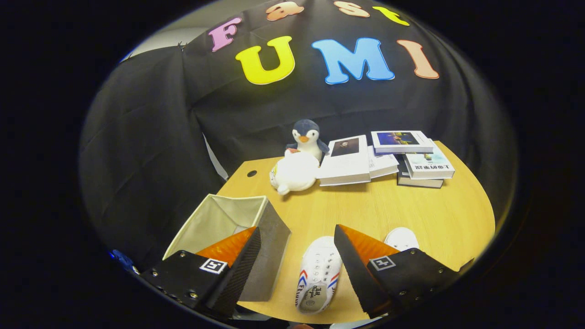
Give an estimate of the distance between the spot at pixel 204,205 and the spot at pixel 292,143.
A: 30.3 centimeters
B: 61.8 centimeters
C: 43.2 centimeters

B

Which has the lower depth value, the spot at pixel 204,205 or the spot at pixel 292,143?
A: the spot at pixel 204,205
B: the spot at pixel 292,143

A

Which lies at the greater depth: the spot at pixel 359,244 or the spot at pixel 258,266?
A: the spot at pixel 359,244
B: the spot at pixel 258,266

B

Need the farther of the spot at pixel 337,156 and the spot at pixel 332,131 from the camera.
A: the spot at pixel 337,156
B: the spot at pixel 332,131

B

I'm checking: the spot at pixel 246,180 further than 33 centimeters from the camera?
A: Yes
B: No

A

